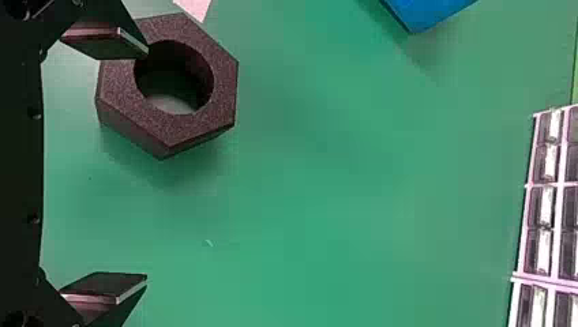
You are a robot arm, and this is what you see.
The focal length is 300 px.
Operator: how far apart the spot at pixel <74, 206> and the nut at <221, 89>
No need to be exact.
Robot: The vector from the spot at pixel <74, 206> to the nut at <221, 89> has a length of 13 cm.
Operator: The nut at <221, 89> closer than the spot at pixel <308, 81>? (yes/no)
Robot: Yes
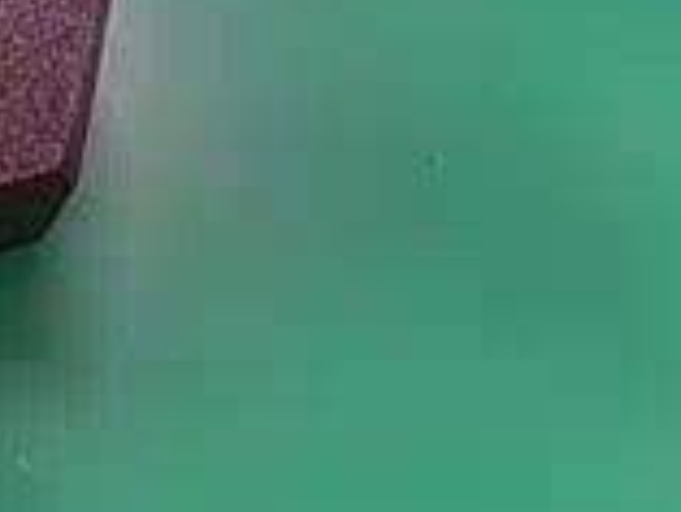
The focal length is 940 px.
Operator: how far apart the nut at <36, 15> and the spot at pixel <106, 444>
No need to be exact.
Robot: The vector from the nut at <36, 15> to the spot at pixel <106, 444> has a length of 9 cm.
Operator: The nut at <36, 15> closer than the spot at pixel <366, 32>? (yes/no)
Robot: Yes
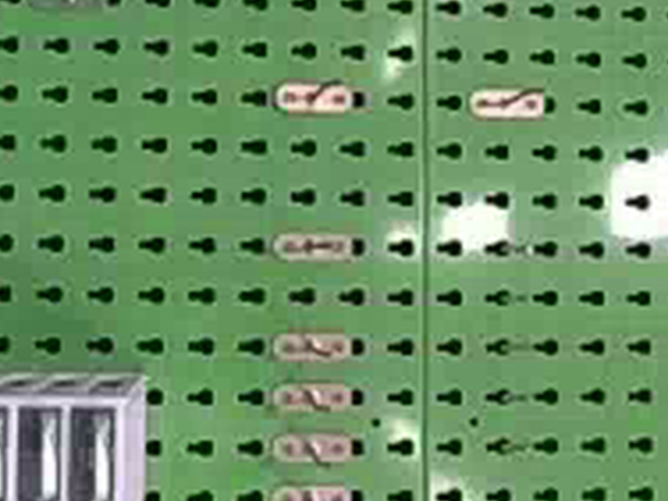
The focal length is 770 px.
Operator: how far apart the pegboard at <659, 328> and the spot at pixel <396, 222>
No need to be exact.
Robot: The vector from the pegboard at <659, 328> to the spot at pixel <396, 222> has a length of 28 cm.
